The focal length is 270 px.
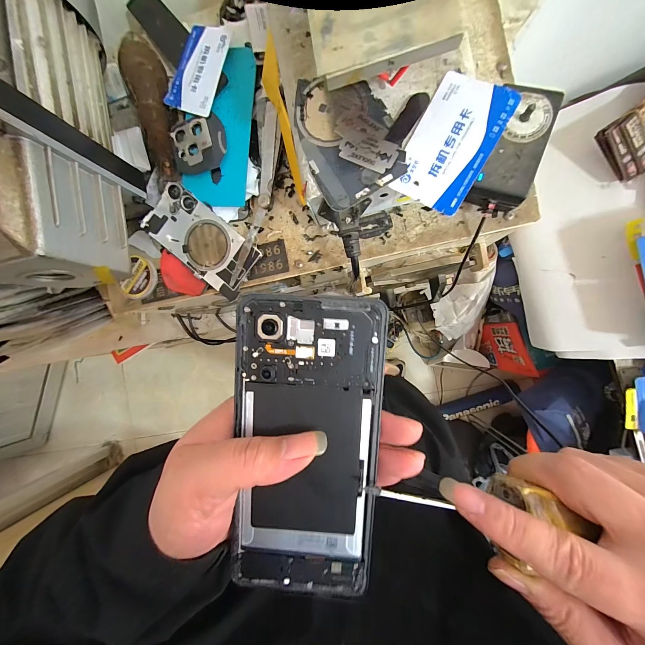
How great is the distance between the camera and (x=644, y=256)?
533mm

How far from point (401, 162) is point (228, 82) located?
0.219m

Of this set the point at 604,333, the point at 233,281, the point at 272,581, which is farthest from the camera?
the point at 604,333

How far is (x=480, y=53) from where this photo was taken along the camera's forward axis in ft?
0.856

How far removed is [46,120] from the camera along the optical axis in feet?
0.655

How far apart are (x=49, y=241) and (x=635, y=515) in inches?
14.58

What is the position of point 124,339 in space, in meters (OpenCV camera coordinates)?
(-0.459, 0.040, 0.632)

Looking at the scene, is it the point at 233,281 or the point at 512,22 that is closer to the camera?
the point at 233,281

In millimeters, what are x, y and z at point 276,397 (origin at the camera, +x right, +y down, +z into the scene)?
(-24, 39, 142)

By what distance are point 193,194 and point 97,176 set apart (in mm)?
81

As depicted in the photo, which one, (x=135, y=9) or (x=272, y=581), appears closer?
(x=272, y=581)

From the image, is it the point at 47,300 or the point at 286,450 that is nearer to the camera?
the point at 286,450

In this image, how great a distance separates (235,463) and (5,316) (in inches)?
20.53

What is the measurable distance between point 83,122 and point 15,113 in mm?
61

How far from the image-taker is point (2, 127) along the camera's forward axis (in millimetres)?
176

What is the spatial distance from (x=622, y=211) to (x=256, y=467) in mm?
875

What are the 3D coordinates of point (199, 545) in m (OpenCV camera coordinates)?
(-0.058, 0.104, 0.128)

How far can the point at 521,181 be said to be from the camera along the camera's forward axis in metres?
0.225

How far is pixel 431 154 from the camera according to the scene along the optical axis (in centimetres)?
19.3

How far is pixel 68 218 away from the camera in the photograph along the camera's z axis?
207 millimetres

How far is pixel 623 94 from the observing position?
589 mm

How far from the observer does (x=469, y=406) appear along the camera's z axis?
117.5 centimetres

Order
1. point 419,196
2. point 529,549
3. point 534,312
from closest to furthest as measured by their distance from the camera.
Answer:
point 529,549
point 419,196
point 534,312
